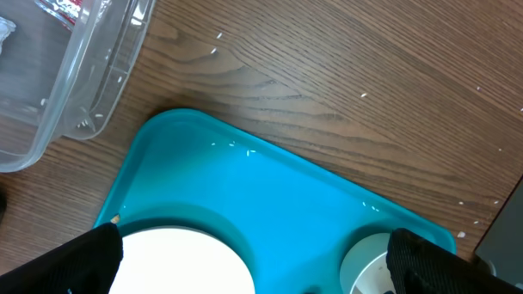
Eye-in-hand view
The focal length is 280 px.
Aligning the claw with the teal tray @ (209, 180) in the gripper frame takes 2 inches to the left and 4 inches down.
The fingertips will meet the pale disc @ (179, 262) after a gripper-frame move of 3 inches to the left, 7 inches down and 5 inches forward.
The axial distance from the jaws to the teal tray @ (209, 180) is 7 inches.
